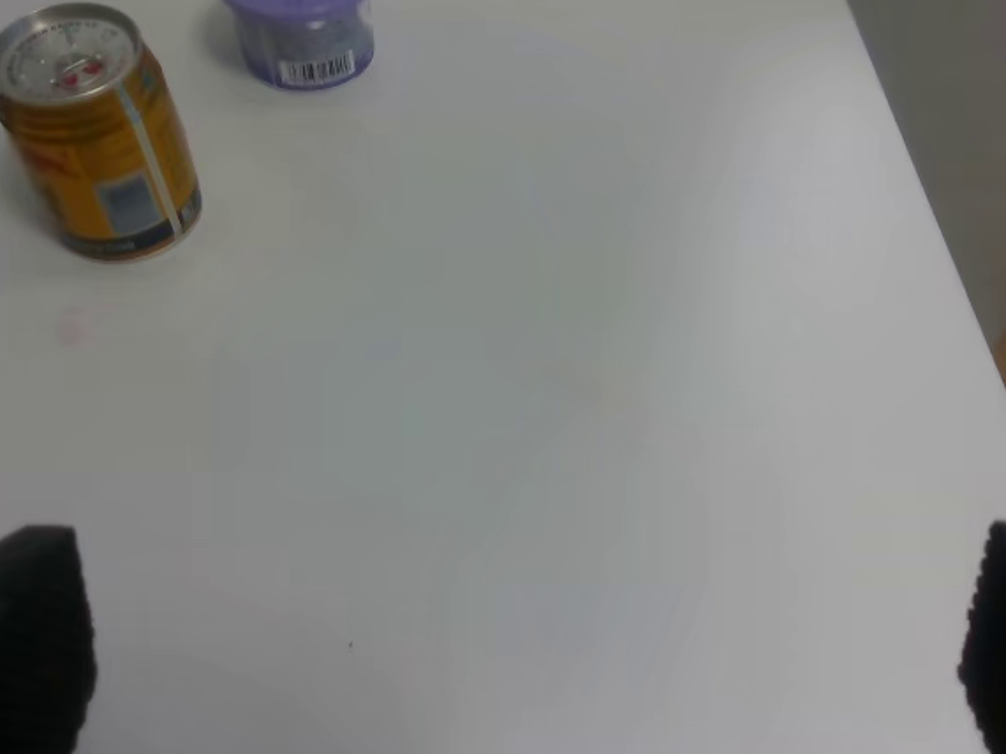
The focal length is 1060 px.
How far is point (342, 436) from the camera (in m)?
0.423
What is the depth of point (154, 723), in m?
0.358
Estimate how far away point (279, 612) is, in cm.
38.0
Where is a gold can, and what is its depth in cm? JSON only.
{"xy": [96, 134], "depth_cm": 41.5}
